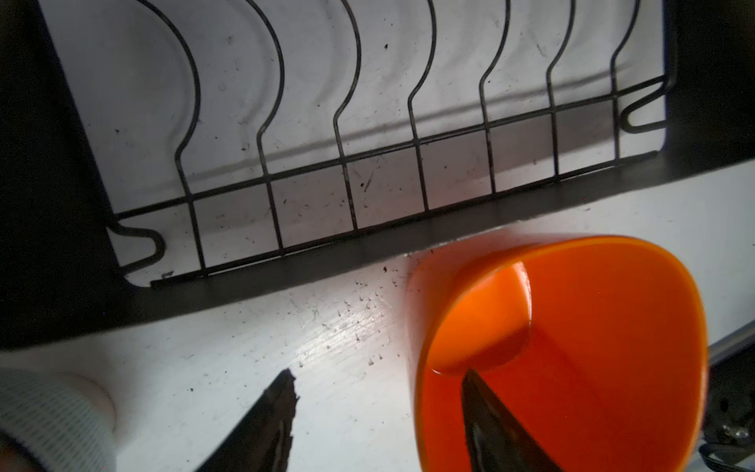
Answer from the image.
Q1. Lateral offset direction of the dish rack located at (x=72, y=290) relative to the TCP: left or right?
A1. left

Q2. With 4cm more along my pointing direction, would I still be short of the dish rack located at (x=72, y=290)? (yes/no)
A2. No.

